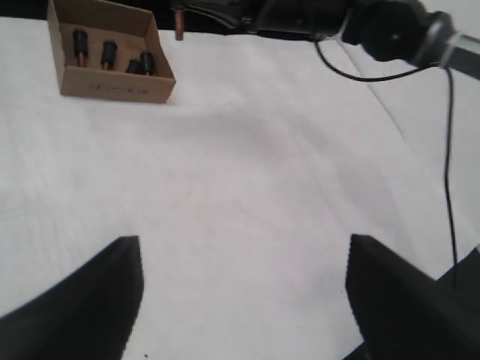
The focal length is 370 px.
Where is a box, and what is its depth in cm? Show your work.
Pixel: (112, 89)
Opposite edges: (52, 51), (163, 51)
Apparent size = 163 - 52 = 111 px
Real size ~ 15.4 cm
Depth = focal length * real size / apparent size = 370 * 15.4 / 111 = 51.3 cm
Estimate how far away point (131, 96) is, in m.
0.530
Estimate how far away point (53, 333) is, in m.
0.067
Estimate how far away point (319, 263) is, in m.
0.536
